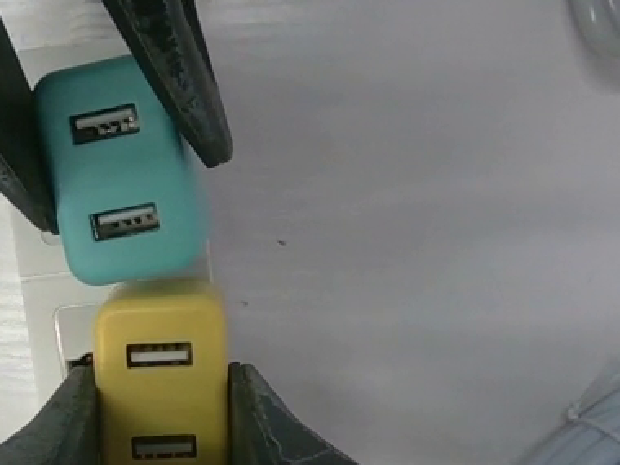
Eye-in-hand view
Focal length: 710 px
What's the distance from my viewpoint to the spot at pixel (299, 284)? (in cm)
~20.8 centimetres
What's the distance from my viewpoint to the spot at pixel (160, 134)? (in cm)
~12.6 centimetres
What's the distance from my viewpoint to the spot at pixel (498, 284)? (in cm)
~21.3 centimetres
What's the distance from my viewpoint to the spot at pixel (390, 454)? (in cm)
~21.4 centimetres
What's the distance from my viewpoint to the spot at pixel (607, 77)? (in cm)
~21.2 centimetres
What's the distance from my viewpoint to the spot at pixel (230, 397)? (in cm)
~12.7 centimetres
